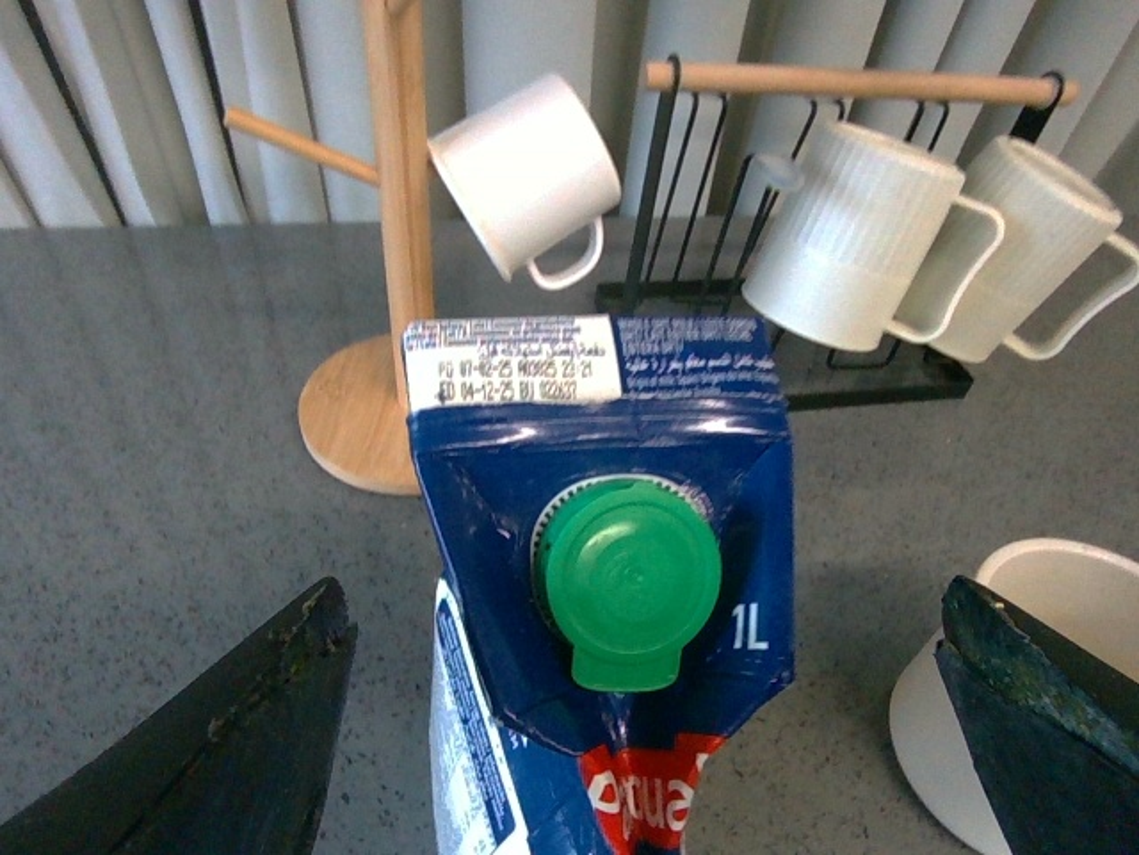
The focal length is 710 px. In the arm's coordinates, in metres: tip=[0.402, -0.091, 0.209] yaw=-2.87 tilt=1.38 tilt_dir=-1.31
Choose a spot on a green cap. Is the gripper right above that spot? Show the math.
Green cap: at (627, 578)
Where the gripper would land: (618, 639)
Offset right in the image ≈ 0.001 m
Offset up in the image ≈ 0.007 m
Image right, in the arm's axes = (cos(yaw), sin(yaw)) = (cos(-2.87), sin(-2.87)) = (-0.963, -0.268)
Image up, in the arm's axes = (-sin(yaw), cos(yaw)) = (0.268, -0.963)
Move = offset right * image right + offset up * image up = 0.001 * (-0.963, -0.268) + 0.007 * (0.268, -0.963) = (0.001, -0.007) m
New position = tip + move = (0.402, -0.091) + (0.001, -0.007) = (0.403, -0.098) m
Length of the move = sqrt(0.001^2 + (-0.007)^2) = 0.007 m
Lined up (within 0.02 m)? 0.007 < 0.02, so yes
